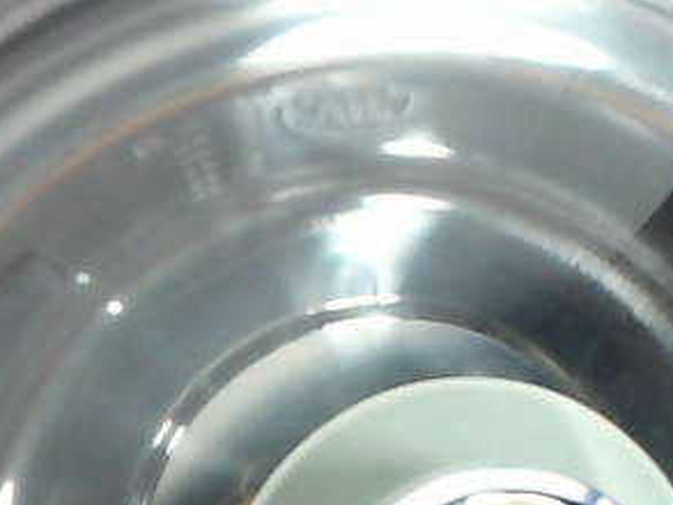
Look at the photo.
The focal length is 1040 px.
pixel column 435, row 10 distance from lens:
8 inches.
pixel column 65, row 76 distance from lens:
7 inches.
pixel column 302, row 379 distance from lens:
11 inches.
